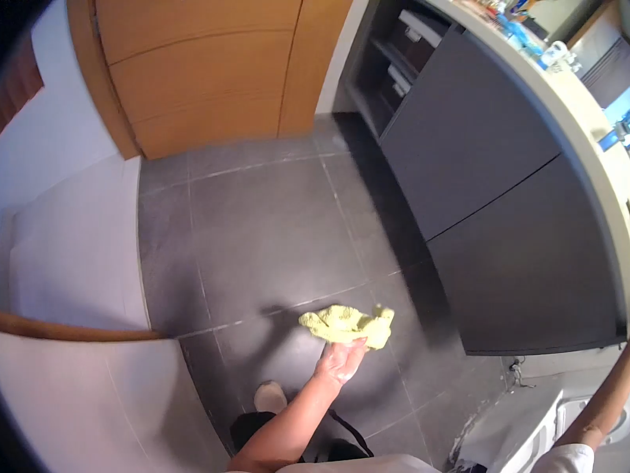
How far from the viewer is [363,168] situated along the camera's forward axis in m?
1.067

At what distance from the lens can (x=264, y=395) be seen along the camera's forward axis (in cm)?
66.5

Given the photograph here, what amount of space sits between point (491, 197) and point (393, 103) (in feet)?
2.326

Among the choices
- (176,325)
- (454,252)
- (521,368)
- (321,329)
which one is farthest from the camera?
(521,368)

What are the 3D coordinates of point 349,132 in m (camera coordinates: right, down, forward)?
(0.165, -0.530, 1.143)

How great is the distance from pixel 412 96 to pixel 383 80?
37.2 centimetres

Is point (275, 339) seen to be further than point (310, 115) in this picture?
No

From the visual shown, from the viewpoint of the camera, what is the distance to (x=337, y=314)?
0.405 m

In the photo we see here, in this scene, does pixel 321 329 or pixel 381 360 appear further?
pixel 381 360

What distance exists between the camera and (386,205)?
3.203ft

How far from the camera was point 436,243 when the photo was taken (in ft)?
2.246

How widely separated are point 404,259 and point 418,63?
2.504ft

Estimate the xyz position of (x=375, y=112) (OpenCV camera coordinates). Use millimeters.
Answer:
(250, -542, 933)

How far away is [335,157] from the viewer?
110.5cm

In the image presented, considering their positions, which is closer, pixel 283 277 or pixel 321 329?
pixel 321 329

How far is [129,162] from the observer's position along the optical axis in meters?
0.900

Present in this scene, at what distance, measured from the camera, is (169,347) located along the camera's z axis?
2.073ft

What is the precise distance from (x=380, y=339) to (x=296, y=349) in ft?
1.546

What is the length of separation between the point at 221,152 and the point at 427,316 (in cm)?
114.7

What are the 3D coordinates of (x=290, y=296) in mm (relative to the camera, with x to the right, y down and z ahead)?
(-93, 218, 863)

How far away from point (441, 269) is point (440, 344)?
1.414 ft

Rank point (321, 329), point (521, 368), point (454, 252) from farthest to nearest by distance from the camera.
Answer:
point (521, 368) → point (454, 252) → point (321, 329)

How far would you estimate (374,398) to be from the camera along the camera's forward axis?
77.1 cm
